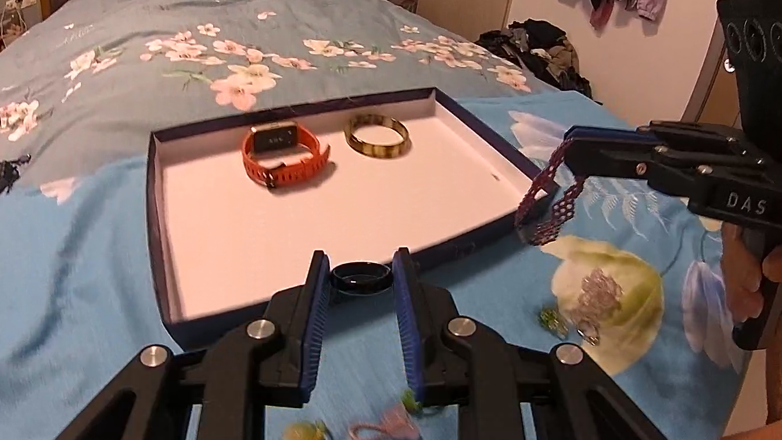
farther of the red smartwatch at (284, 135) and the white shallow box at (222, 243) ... red smartwatch
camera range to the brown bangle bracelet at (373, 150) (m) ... 0.32
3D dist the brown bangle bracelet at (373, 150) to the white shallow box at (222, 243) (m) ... 0.16
